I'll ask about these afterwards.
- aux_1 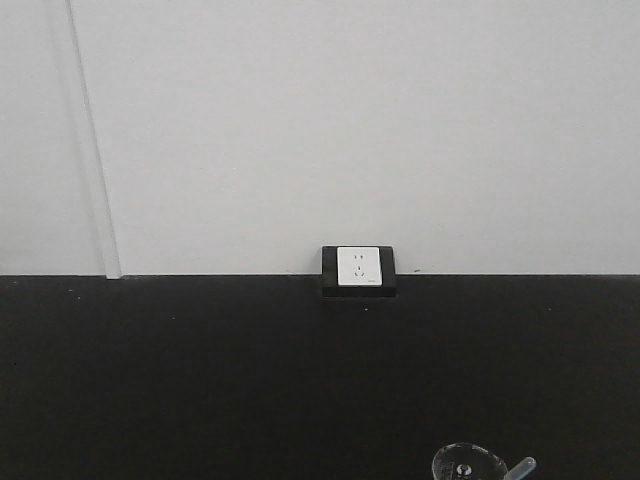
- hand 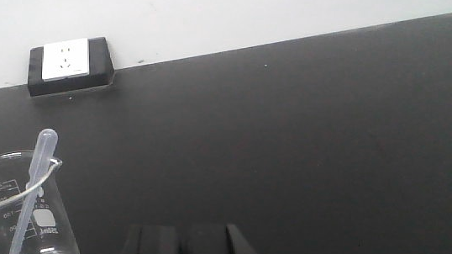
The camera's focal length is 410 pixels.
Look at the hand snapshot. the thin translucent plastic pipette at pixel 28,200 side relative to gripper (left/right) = left
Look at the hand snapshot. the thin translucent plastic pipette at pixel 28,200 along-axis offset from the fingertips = 6.0 inches
